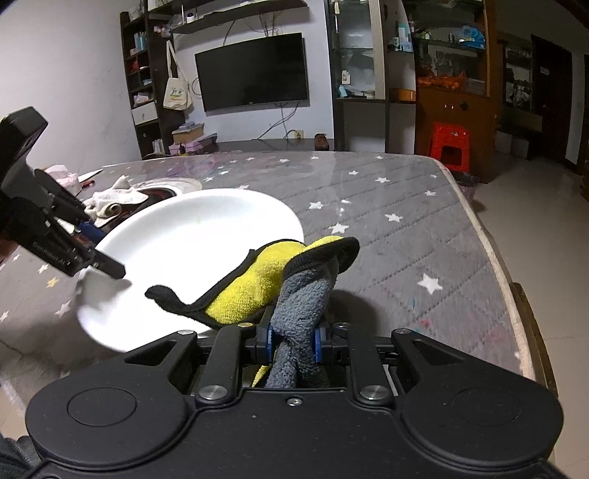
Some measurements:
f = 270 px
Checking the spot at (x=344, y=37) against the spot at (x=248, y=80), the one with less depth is the spot at (x=344, y=37).
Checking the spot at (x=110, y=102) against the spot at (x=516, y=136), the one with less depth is the spot at (x=110, y=102).
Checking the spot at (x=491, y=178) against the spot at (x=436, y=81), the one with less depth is the spot at (x=436, y=81).
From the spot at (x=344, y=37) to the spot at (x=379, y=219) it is 189cm.
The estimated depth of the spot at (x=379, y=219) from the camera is 33cm.
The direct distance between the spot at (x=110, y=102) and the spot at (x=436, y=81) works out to 290cm.
